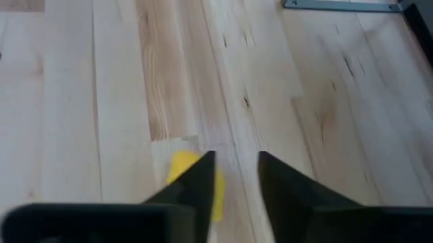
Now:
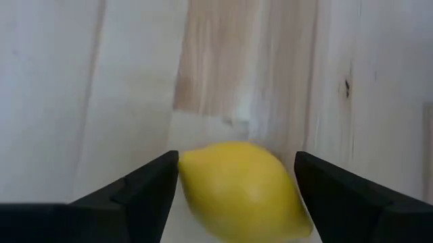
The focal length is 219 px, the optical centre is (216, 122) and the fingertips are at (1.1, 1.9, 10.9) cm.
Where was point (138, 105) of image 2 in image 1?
[130, 144]
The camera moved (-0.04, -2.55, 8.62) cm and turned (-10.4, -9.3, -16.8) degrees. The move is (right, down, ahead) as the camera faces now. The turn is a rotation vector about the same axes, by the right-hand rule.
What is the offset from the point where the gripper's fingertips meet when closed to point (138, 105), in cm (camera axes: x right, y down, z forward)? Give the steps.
Same point in image 1: (130, 144)
Lens distortion: small
With the camera's turn undone = (130, 144) rotated by (10.4, 9.3, 16.8) degrees = (171, 85)
Shift in x = 171 - 138 = 33 px
Pixels from centre = 171 - 216 = -45 px
Depth = (focal length · move right - pixels from centre · move ahead) / shift = (219 · (-0.04) - (-45) · 8.62) / 33 = (-8.76 - (-387.9)) / 33 = 379.14 / 33 = 11.5 cm
Right of the camera = (x - centre x) · depth / focal length = (138 - 216) · 11.5 / 219 = -4.1 cm
Down from the camera = (y - centre y) · depth / focal length = (105 - 122) · 11.5 / 219 = -0.9 cm
Offset = (right, down, depth) - fingertips = (-4.1, -0.9, 11.5) - (1.1, 1.9, 10.9) = (-5.2, -2.8, 0.6) cm
Would closing now pinch that exact spot? no
